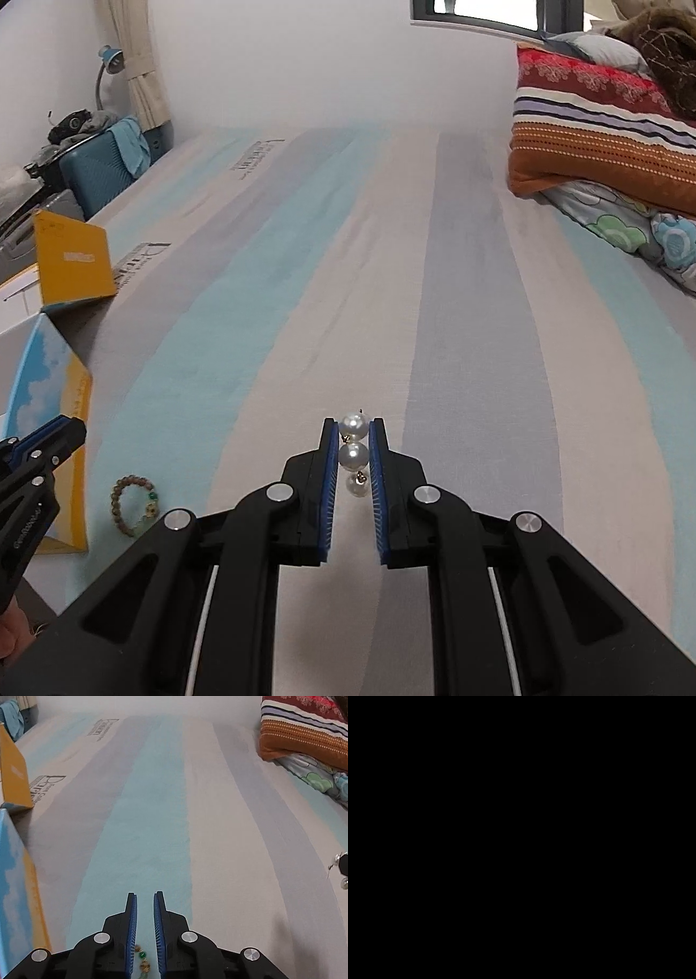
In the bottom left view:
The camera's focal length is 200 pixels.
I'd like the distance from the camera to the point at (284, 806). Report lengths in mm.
About 495 millimeters.

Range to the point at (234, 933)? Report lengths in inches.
About 9.0 inches.

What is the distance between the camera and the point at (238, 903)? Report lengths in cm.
About 26.0 centimeters.

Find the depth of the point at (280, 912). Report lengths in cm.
About 25.4 centimeters.

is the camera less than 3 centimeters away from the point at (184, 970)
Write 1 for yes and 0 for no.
0

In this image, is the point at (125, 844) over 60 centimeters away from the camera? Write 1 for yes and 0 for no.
0

